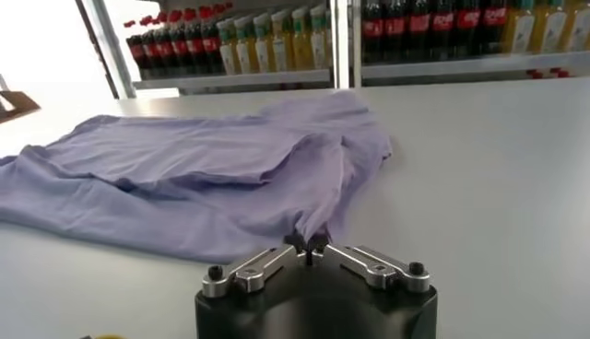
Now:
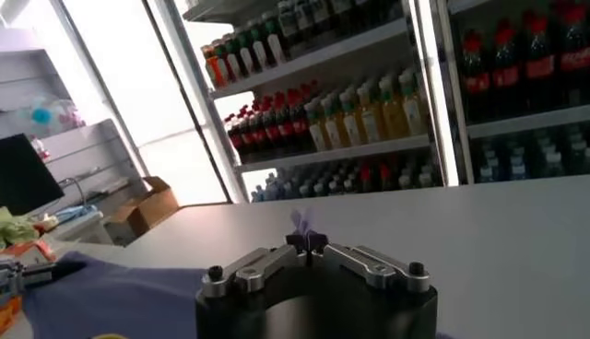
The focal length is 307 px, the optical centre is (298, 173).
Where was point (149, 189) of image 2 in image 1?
[9, 108]
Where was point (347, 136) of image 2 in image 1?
[256, 62]
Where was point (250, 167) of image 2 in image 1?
[149, 84]
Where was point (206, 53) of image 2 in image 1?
out of view
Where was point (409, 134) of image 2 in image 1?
[313, 68]
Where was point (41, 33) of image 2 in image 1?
out of view
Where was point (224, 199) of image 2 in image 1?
hidden
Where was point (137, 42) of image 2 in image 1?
out of view
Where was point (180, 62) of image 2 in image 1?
out of view
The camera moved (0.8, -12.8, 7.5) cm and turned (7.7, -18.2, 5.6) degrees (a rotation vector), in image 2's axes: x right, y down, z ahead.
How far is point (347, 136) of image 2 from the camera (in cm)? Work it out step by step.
Match in image 1: (256, 62)
Lens distortion: small
Corrected for the turn = (256, 62) rotated by (-7.7, 18.2, -5.6) degrees = (346, 106)
Parallax in y = 106 - 136 = -30 px
Pixels from centre = 106 - 173 = -67 px
Depth = (focal length × move down - pixels from centre × move ahead) / parallax = (307 × (-12.8) - (-67) × 7.5) / (-30) = (-3929.6 - (-502.5)) / (-30) = -3427.1 / (-30) = 114.2 cm
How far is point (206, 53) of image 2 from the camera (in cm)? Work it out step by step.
Match in image 1: out of view, so can't triangulate
Estimated depth ≈ 132.7 cm
